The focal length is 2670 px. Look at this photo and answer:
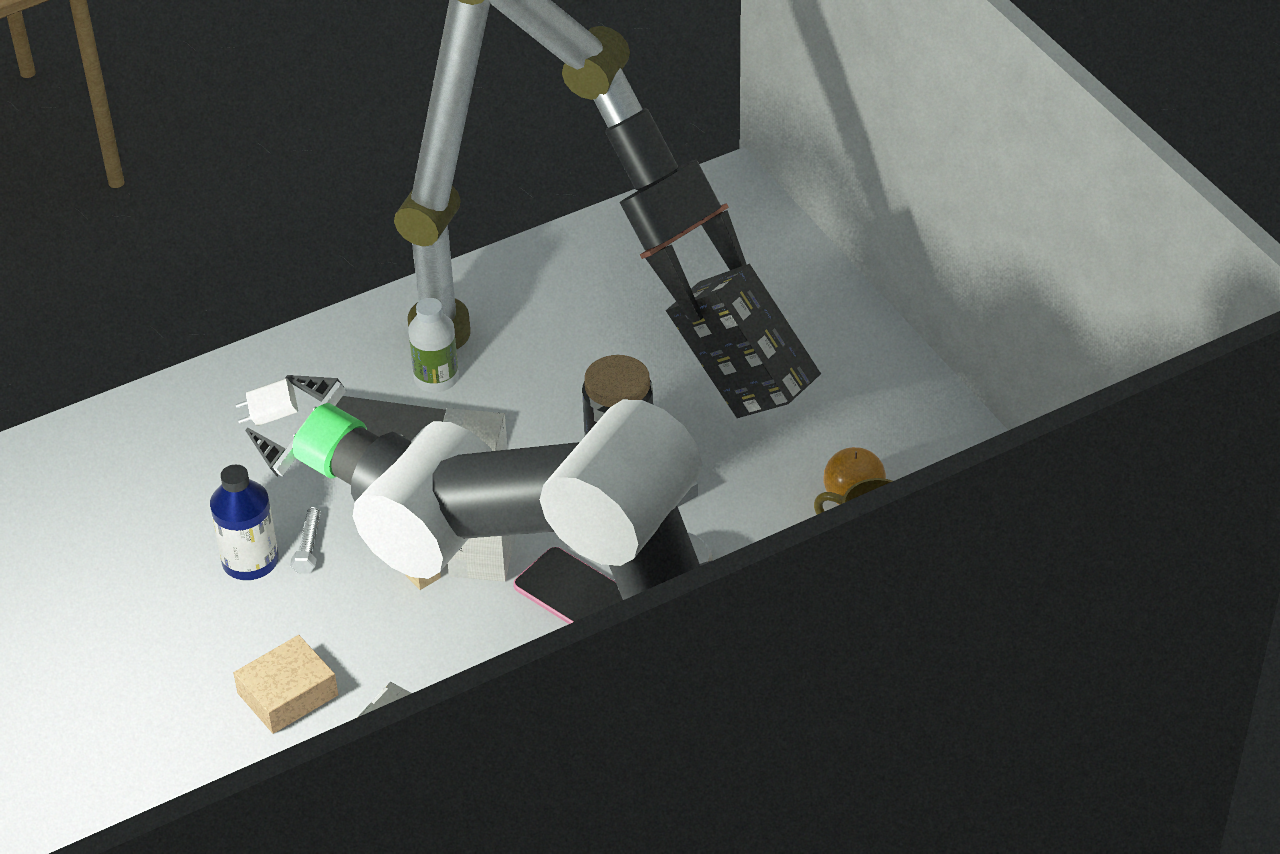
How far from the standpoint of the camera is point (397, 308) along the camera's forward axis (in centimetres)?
328.9

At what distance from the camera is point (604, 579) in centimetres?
296.3

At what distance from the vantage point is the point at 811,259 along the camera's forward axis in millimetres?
3336

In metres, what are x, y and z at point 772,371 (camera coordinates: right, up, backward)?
(0.148, 0.062, -2.987)

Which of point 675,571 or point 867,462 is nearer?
point 675,571

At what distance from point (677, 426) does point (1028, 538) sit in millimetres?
340

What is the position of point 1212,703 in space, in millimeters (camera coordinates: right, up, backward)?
(609, -294, -2840)

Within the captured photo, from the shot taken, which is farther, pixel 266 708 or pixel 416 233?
pixel 416 233

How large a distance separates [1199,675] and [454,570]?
2.684 ft

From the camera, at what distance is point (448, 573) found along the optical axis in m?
2.984

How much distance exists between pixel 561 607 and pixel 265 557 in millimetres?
336

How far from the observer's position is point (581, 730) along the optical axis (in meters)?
2.281

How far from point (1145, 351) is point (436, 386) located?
2.844ft

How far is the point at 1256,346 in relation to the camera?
2.435m

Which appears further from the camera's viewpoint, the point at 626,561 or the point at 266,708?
the point at 266,708

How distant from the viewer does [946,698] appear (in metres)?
2.554

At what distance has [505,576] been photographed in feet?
9.749
